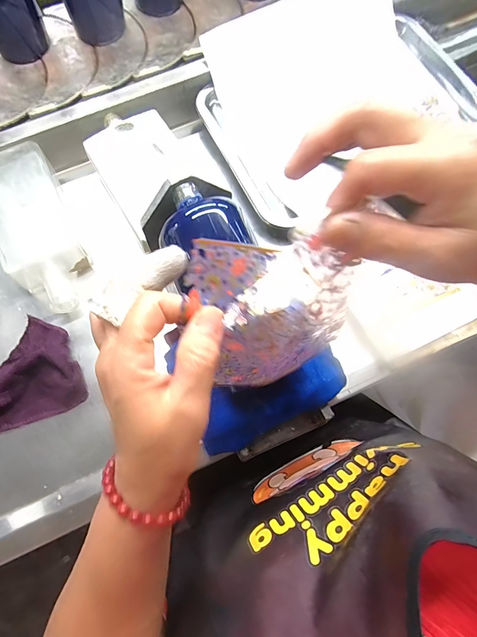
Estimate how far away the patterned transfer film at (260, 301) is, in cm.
22.5
